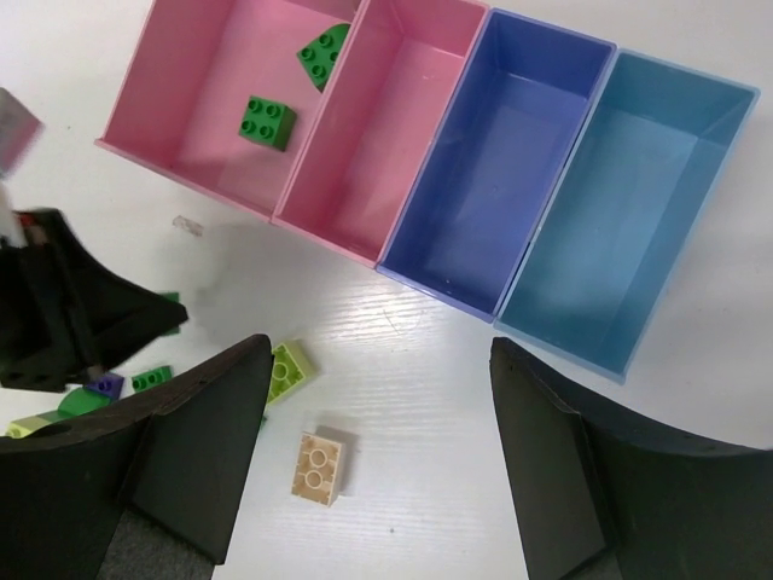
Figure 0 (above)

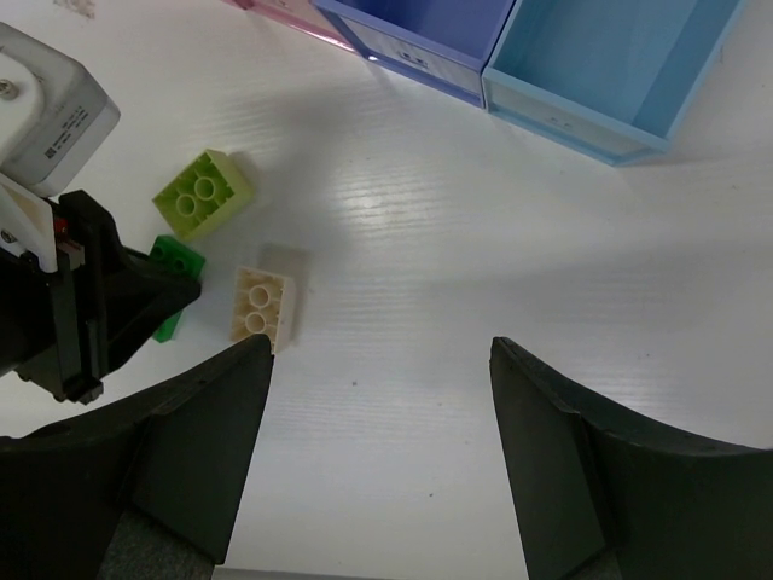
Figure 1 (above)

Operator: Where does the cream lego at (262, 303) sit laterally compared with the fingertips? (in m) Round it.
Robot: 0.07 metres left.
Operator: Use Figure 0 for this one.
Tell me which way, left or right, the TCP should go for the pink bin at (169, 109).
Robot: Left.
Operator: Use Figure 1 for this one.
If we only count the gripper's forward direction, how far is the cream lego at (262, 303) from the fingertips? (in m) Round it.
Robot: 0.09 metres.
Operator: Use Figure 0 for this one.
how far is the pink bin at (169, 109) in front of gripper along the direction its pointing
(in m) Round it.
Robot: 0.26 metres.
